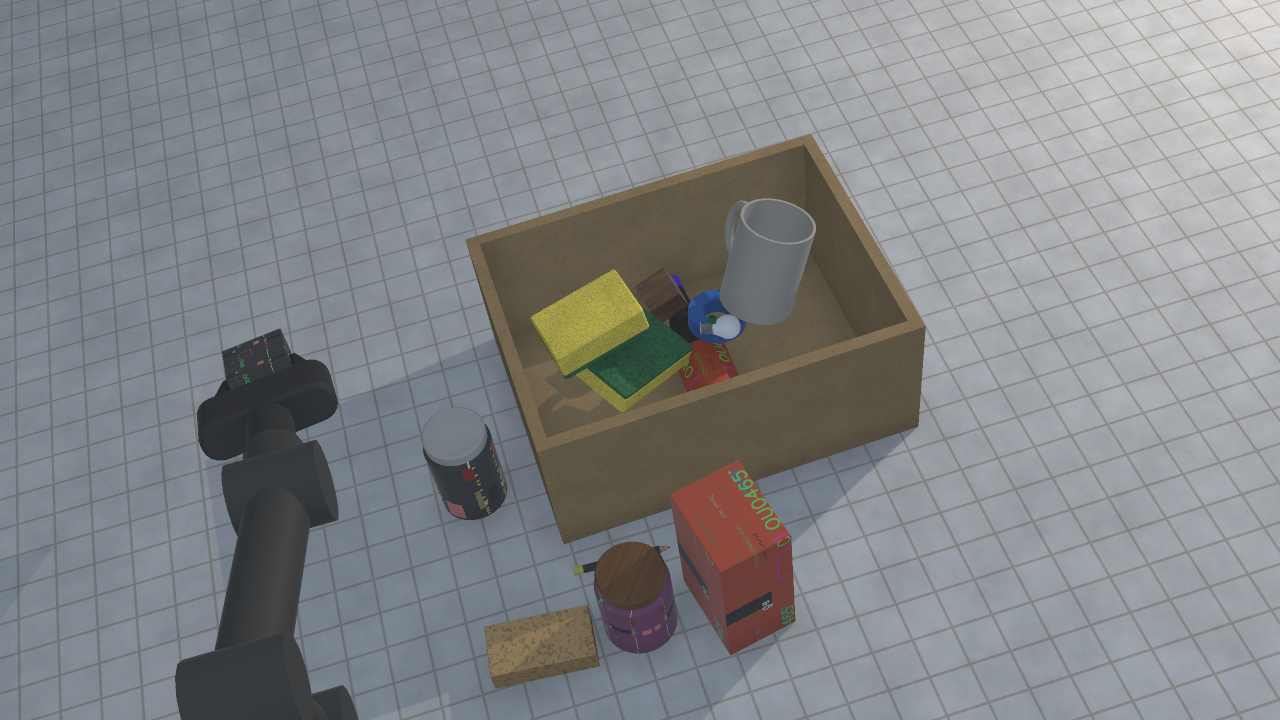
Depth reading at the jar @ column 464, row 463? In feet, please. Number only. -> 4.8
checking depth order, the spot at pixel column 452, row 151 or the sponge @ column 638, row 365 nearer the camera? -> sponge @ column 638, row 365
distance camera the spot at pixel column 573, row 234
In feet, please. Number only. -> 5.2
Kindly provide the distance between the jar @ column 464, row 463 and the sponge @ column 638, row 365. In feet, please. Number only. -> 0.7
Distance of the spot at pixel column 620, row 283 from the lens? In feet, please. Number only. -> 4.9
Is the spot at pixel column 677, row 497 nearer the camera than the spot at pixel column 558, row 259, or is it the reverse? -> spot at pixel column 677, row 497
